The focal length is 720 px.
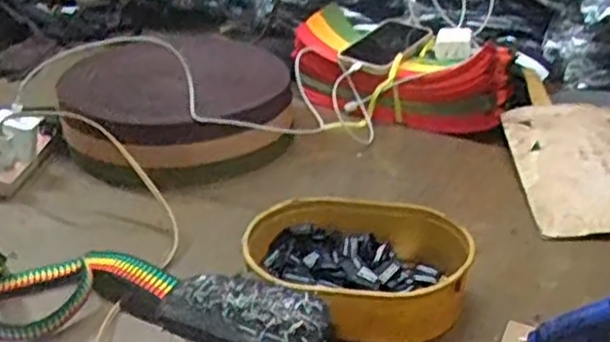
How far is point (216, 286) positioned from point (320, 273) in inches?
7.31

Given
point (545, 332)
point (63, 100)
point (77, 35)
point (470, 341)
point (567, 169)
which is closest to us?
point (545, 332)

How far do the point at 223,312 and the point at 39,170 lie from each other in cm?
47.3

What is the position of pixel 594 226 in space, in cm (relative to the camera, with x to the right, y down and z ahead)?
(28.9, 5.6, 69.4)

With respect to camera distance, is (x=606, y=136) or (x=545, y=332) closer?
(x=545, y=332)

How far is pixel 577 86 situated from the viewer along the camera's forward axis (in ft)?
3.150

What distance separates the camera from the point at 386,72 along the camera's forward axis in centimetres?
87.8

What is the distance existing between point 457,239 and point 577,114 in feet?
1.036

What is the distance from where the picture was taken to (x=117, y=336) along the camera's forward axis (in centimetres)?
57.9

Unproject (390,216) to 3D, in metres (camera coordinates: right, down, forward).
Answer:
(0.077, 0.041, 0.640)

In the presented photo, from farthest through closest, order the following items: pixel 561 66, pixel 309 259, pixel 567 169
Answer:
pixel 561 66 → pixel 567 169 → pixel 309 259

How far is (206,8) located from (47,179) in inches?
18.57

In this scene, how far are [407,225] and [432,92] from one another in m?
0.271

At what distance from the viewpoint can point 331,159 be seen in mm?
847

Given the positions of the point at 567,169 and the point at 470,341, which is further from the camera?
the point at 567,169

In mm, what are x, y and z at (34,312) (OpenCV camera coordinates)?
(-226, 120, 624)

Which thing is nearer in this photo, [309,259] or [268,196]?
[309,259]

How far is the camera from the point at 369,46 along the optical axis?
1074mm

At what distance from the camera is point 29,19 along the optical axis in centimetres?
112.5

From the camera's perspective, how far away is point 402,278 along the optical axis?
2.022 ft

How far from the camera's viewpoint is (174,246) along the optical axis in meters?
0.698

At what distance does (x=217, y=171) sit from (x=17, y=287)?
234 millimetres

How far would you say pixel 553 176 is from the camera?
0.754 m
